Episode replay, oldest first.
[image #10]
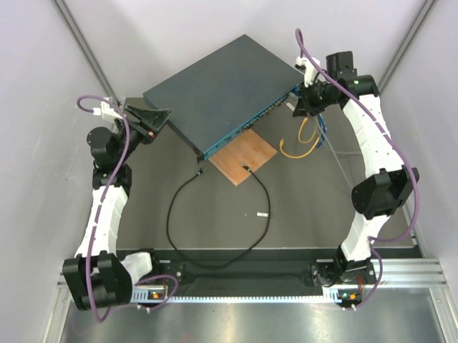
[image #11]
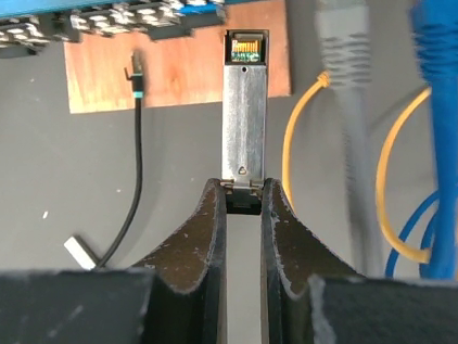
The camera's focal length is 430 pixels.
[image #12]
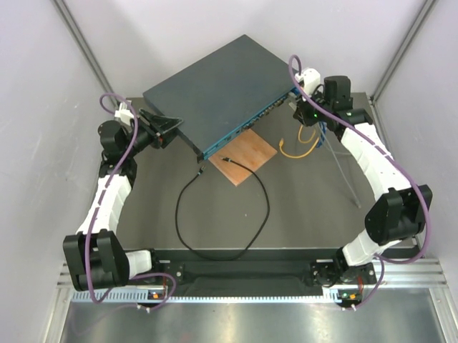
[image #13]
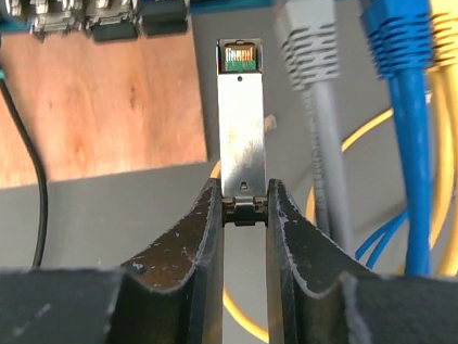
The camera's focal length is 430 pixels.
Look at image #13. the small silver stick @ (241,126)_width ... 0.014 m
